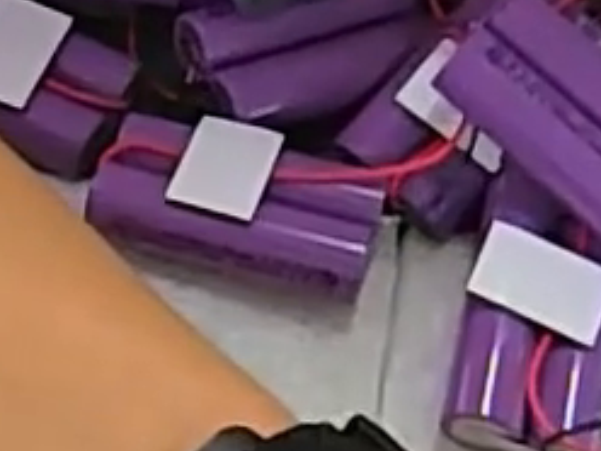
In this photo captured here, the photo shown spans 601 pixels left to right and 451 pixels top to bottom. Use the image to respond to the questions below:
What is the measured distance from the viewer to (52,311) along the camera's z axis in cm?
28.3

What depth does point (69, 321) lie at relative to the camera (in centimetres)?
28.3

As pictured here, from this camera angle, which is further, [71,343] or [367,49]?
[367,49]

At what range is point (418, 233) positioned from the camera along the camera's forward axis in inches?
14.47

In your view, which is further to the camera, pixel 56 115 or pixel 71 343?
pixel 56 115

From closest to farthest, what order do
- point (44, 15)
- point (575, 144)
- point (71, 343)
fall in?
1. point (71, 343)
2. point (575, 144)
3. point (44, 15)

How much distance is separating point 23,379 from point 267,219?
3.36 inches

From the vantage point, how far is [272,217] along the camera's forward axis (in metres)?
0.344

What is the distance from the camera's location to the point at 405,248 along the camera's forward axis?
0.366 metres

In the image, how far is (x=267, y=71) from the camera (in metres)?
0.369

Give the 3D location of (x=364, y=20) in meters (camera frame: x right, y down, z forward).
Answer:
(0.017, -0.053, 0.384)

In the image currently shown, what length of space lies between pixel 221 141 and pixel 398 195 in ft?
0.145

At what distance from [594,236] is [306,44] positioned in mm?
86

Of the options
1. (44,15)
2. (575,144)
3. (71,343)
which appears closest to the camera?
(71,343)

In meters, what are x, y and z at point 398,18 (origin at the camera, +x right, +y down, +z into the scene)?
(0.025, -0.054, 0.386)

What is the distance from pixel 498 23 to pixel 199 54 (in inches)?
2.90

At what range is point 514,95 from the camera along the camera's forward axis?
0.338 meters

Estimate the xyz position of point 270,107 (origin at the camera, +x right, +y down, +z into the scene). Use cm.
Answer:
(-0.7, -2.9, 36.5)

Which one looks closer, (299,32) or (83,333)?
(83,333)

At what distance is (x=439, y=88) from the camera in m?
0.343

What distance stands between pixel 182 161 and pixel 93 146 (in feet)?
0.091

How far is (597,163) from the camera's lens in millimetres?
337

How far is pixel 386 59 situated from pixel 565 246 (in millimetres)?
68
